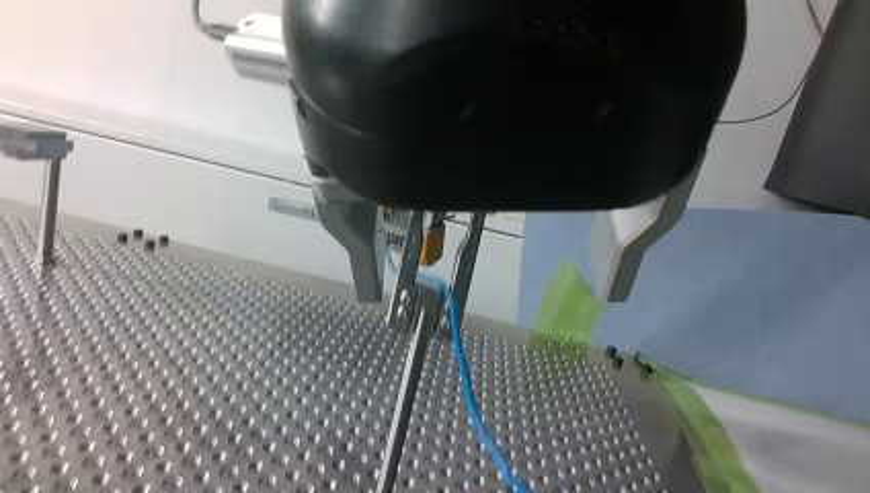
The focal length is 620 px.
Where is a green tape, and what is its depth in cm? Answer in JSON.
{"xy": [569, 311], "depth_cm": 70.3}
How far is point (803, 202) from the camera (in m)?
1.23
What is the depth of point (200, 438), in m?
0.34
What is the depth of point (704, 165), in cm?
125.6
